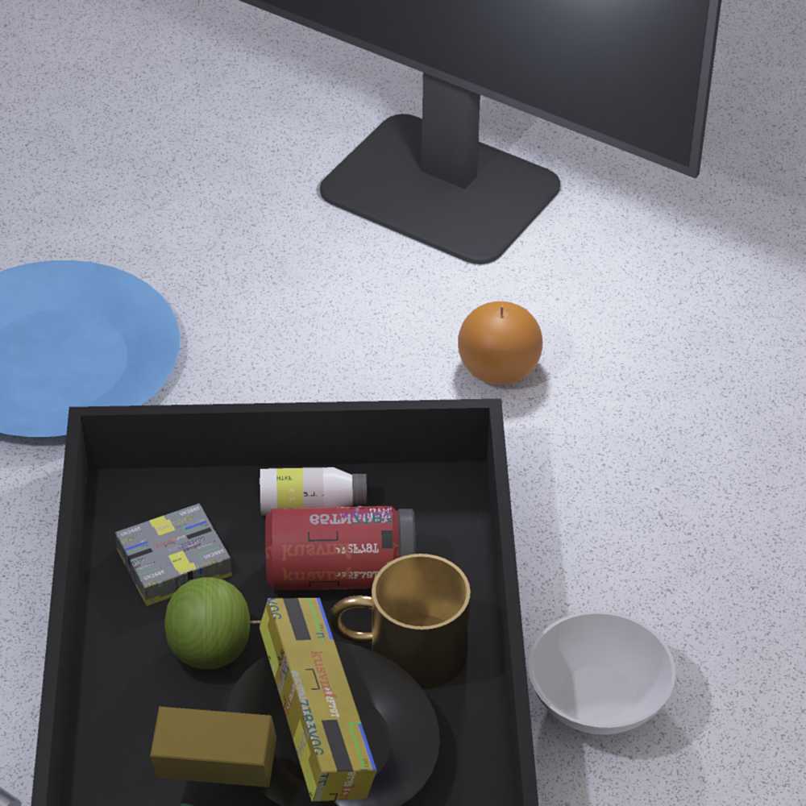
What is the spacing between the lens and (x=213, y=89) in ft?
8.443

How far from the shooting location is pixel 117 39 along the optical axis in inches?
103.87

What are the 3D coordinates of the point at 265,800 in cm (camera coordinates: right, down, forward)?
(-11.4, 32.9, 189.2)

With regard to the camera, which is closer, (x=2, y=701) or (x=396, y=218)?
(x=2, y=701)

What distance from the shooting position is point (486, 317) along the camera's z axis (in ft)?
7.222

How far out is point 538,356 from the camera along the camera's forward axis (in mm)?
2217

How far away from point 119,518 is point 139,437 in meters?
0.078

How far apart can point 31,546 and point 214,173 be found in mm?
552

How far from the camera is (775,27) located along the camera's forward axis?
2663 millimetres

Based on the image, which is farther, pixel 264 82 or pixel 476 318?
pixel 264 82

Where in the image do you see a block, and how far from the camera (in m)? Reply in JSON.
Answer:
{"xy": [213, 746], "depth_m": 1.811}

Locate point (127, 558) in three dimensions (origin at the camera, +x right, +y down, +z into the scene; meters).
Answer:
(-0.246, 0.139, 2.048)

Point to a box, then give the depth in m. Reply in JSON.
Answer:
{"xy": [317, 700], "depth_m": 1.847}

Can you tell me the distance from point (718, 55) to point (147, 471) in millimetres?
894

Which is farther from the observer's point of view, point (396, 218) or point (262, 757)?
point (396, 218)

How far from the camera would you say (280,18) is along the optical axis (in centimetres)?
266.8

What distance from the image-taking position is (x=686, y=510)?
212.8 cm

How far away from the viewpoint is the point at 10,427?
217.0 centimetres

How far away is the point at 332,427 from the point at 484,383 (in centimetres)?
19.2
